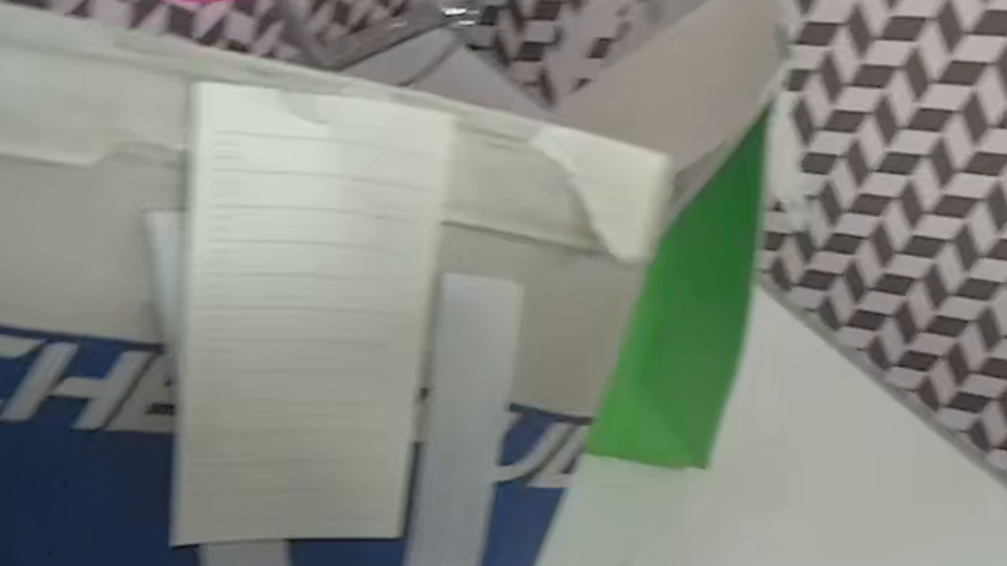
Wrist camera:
Set the gripper width for the thin white receipt strip near (314, 184): how wide is it?
6.8 centimetres
What is the longest measurement of the thin white receipt strip near (314, 184)?
13.1 centimetres
Estimate the camera's range to the thin white receipt strip near (314, 184).
29.1 centimetres
